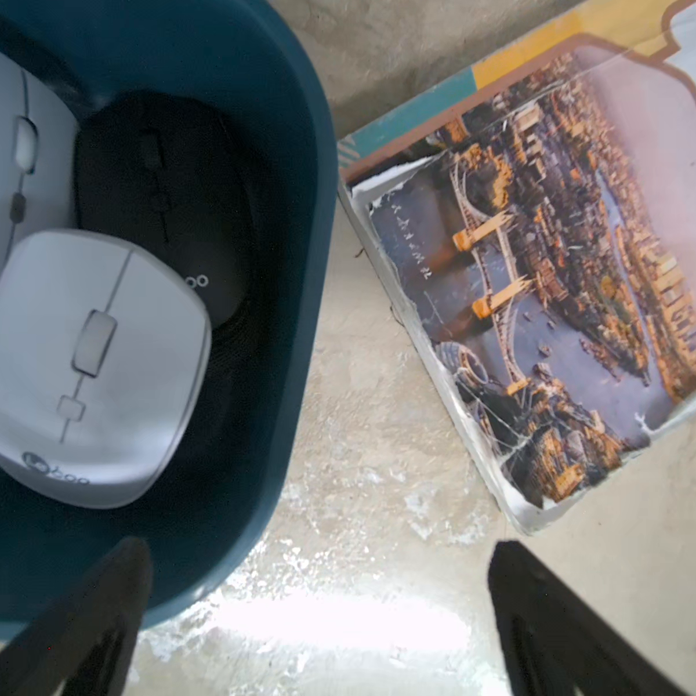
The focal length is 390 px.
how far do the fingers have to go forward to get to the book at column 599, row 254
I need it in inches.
4.5 inches
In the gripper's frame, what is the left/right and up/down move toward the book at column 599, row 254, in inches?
right 5.0 inches and up 1.5 inches
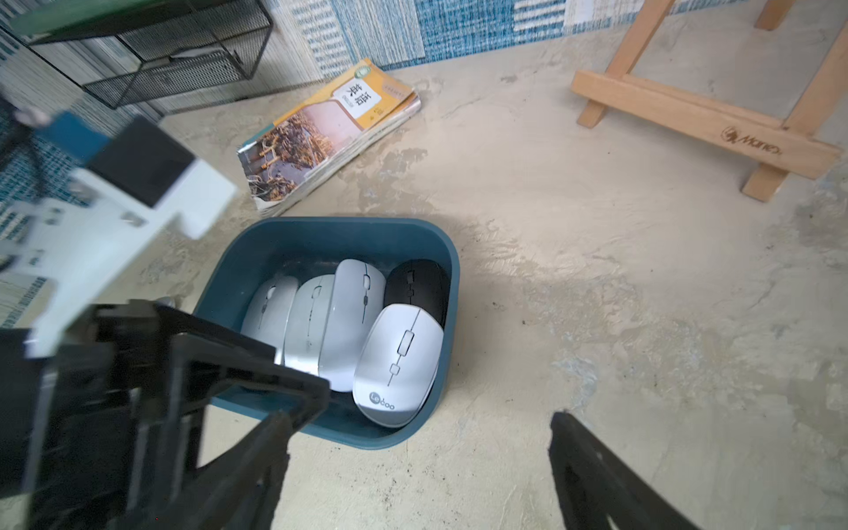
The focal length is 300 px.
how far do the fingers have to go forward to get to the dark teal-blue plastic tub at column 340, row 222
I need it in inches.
8.1 inches
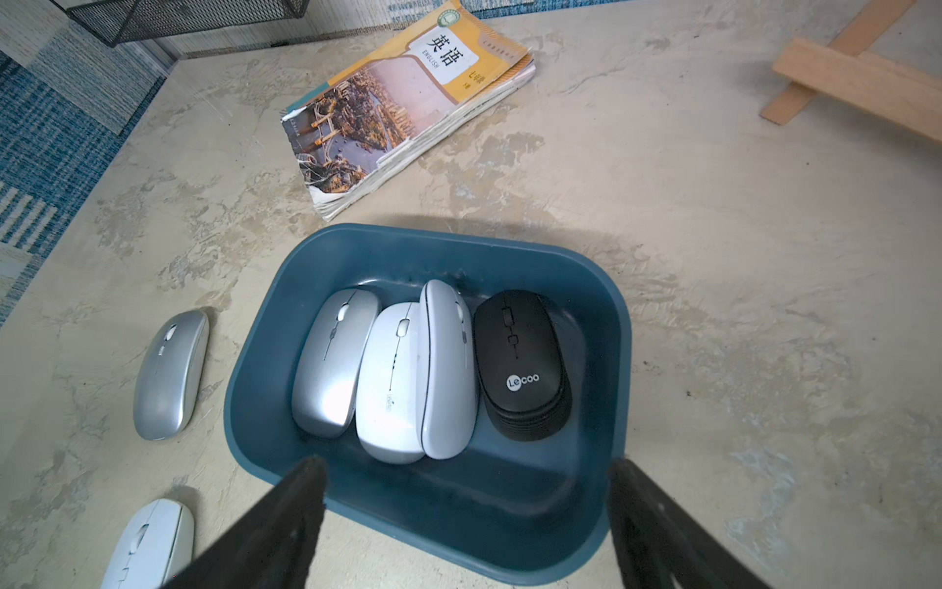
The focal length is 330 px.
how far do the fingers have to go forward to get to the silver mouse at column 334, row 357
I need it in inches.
5.8 inches
